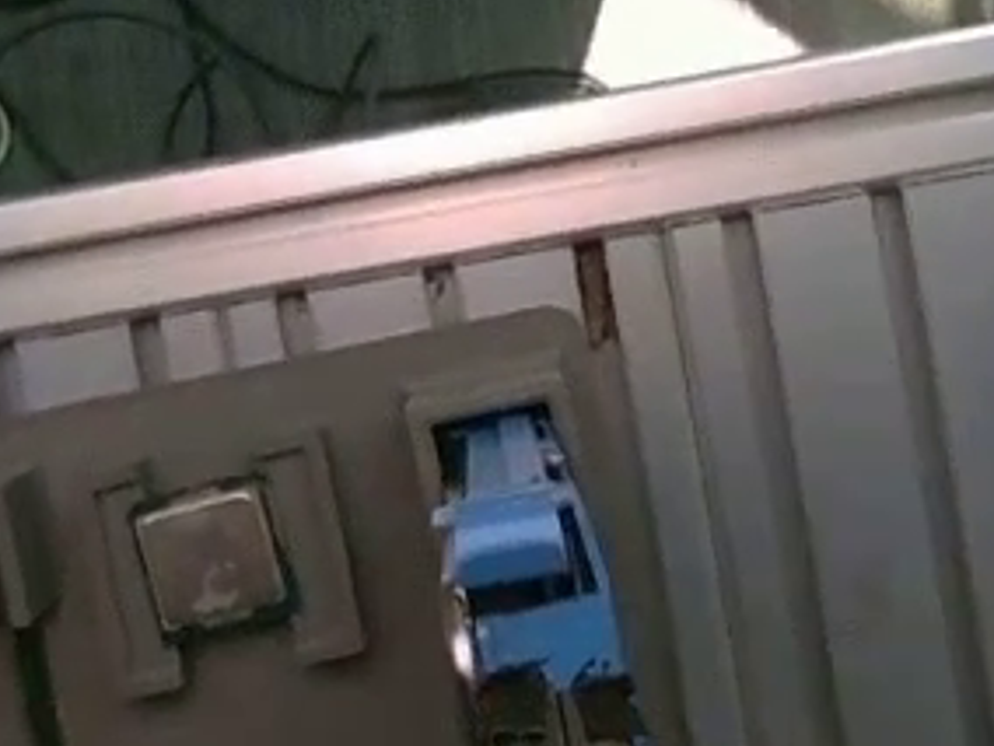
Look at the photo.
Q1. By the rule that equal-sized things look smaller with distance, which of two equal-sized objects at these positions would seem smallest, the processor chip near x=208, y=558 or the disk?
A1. The processor chip

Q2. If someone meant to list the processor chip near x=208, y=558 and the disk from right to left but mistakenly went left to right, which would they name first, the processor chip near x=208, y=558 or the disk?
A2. The processor chip

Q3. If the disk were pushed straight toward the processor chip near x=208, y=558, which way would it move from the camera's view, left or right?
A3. Left

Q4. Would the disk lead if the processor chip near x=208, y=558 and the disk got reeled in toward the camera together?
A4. Yes

